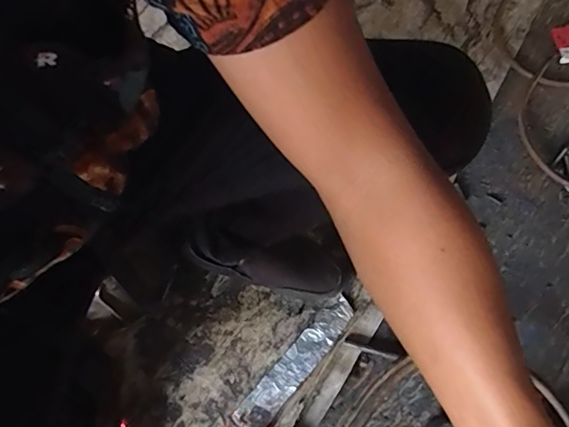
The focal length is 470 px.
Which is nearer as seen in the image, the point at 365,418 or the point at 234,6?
the point at 234,6

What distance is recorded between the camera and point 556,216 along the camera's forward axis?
78.5 centimetres

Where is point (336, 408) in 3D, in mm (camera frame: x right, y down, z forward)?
(76, 286, 678)

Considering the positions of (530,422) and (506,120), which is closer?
(530,422)

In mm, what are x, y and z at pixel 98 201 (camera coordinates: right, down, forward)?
(-135, -8, 344)

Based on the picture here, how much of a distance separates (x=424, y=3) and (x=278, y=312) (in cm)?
70.6

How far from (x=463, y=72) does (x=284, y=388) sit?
500 millimetres

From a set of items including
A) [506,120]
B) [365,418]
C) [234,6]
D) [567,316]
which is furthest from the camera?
[506,120]

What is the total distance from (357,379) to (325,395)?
0.054 meters

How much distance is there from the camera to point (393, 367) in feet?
2.046

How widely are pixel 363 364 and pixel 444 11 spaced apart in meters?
0.720

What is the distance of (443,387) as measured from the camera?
0.276 meters

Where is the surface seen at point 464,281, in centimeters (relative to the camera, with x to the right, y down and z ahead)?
(10.0, 3.8, 25.6)

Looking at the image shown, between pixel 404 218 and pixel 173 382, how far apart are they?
1.821ft

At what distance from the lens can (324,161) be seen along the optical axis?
267 mm

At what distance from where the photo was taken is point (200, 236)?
2.216 ft

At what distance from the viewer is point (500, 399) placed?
0.833ft

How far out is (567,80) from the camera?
0.883 m

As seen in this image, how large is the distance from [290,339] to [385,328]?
149 mm

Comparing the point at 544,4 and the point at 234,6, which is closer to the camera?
the point at 234,6

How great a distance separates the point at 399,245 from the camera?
26.9 cm

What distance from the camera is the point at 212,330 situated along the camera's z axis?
2.394 feet

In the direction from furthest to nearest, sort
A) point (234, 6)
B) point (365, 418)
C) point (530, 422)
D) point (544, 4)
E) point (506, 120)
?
1. point (544, 4)
2. point (506, 120)
3. point (365, 418)
4. point (530, 422)
5. point (234, 6)
